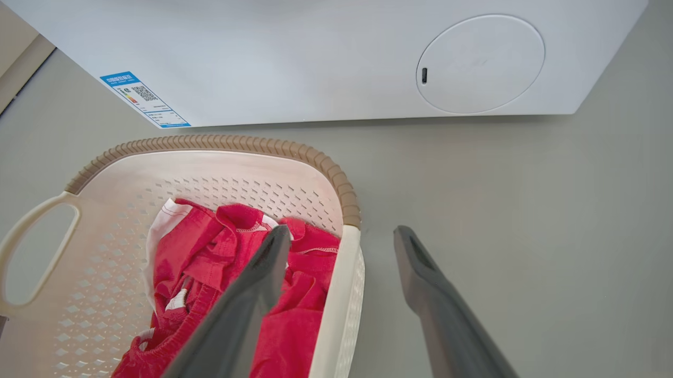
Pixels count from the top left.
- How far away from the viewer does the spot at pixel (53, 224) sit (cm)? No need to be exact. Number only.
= 46
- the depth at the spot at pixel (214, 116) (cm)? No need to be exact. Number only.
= 39
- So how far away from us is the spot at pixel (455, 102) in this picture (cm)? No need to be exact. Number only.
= 25
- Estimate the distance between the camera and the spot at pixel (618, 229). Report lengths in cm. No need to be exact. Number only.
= 22
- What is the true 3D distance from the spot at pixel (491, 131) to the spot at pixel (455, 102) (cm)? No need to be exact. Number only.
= 7
